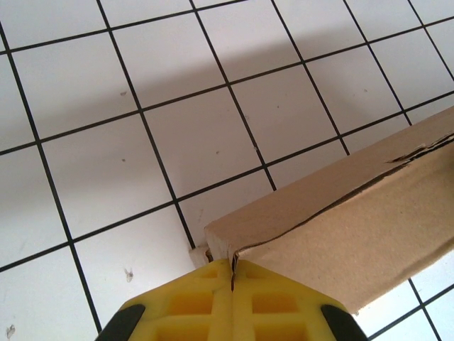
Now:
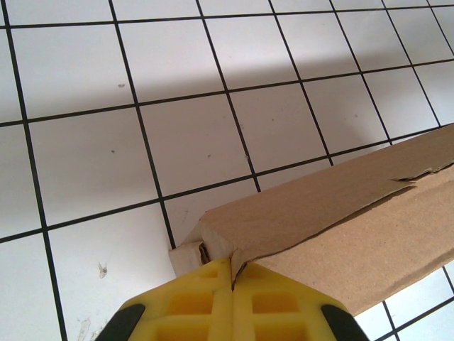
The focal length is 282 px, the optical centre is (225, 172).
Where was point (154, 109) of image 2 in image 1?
[158, 113]
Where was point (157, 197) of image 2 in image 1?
[171, 199]
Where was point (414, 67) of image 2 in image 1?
[426, 27]
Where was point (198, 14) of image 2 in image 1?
[190, 7]
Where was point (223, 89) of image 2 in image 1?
[223, 82]
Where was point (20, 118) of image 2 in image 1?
[32, 138]
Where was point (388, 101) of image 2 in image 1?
[399, 69]
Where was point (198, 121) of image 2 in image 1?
[202, 119]
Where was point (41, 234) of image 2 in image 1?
[68, 246]
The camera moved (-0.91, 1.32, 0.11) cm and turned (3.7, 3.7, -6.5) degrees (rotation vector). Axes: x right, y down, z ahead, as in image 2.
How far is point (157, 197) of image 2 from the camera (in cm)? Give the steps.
Same point in image 1: (171, 199)
Lens distortion: small
Corrected for the turn = (171, 199) rotated by (-3.7, -3.7, 6.5) degrees = (148, 211)
Shift in y = 211 - 197 = 14 px
Pixels from centre = 211 - 172 = 39 px
Depth = (focal length · move down - pixels from centre · move ahead) / shift = (282 · 1.32 - 39 · 0.11) / 14 = (372.24 - 4.29) / 14 = 367.95 / 14 = 26.3 cm
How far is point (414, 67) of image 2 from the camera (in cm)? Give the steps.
Same point in image 1: (426, 27)
Lens distortion: small
Corrected for the turn = (426, 27) rotated by (-3.7, -3.7, 6.5) degrees = (408, 76)
Shift in y = 76 - 67 = 9 px, too small to triangulate
Depth by eye ≈ 41.2 cm
